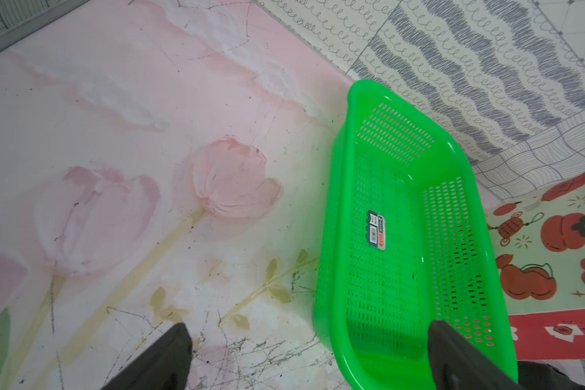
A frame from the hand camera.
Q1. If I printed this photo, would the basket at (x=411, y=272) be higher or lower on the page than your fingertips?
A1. higher

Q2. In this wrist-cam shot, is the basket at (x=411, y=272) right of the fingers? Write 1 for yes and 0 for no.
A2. 1

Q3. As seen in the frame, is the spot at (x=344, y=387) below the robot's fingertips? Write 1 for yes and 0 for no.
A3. 1

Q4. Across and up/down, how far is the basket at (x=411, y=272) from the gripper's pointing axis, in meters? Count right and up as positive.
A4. (0.160, -0.188)

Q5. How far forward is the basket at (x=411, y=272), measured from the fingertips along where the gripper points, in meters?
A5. 0.233

